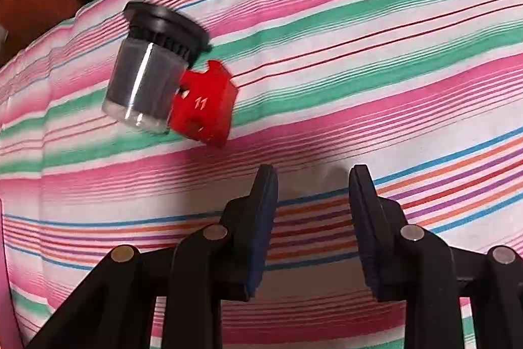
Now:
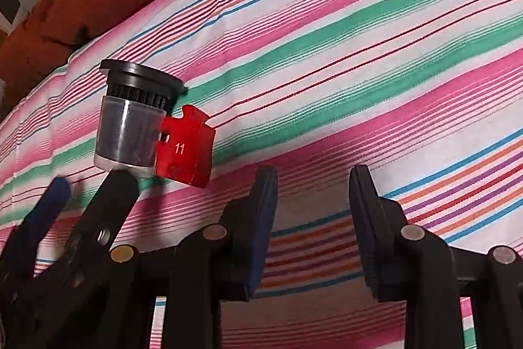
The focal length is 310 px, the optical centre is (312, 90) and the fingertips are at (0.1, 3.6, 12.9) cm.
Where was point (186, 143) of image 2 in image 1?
[208, 98]
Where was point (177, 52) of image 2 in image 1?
[204, 9]
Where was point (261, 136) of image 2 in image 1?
[289, 99]
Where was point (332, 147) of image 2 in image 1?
[362, 116]
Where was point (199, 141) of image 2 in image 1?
[221, 99]
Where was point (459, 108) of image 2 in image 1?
[488, 91]
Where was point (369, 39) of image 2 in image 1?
[405, 17]
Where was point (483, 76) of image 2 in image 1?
[512, 65]
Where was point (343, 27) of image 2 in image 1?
[379, 4]
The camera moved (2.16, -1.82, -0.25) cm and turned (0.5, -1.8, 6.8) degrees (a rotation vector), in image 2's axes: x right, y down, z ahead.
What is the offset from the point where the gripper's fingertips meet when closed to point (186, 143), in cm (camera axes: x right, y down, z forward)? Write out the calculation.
Same point in image 1: (208, 98)
Lens distortion: too large to triangulate
Depth: about 16.4 cm
Right of the camera: about -7.1 cm
Down from the camera: about 3.0 cm
From the fingertips = (right, down, depth) - fingertips = (-7.1, 3.0, 16.4) - (0.1, 3.6, 12.9) = (-7.2, -0.6, 3.5) cm
If I closed now, would that point be between the fingertips? no
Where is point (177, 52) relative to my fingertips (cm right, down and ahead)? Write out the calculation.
Same point in image 1: (204, 9)
Lens distortion: small
Corrected for the turn = (204, 9) rotated by (-0.5, 1.8, -6.8) degrees = (206, 25)
Parallax in x = 206 - 177 = 29 px
Pixels from centre = 206 - 312 = -106 px
Depth = (focal length * move right - pixels from centre * move ahead) / parallax = (310 * 2.16 - (-106) * (-0.25)) / 29 = (669.6 - 26.5) / 29 = 643.1 / 29 = 22.2 cm
Right of the camera: about -10.4 cm
Down from the camera: about -3.0 cm
From the fingertips = (right, down, depth) - fingertips = (-10.4, -3.0, 22.2) - (0.1, 3.6, 12.9) = (-10.5, -6.6, 9.3) cm
If I closed now, would that point be between the fingertips? no
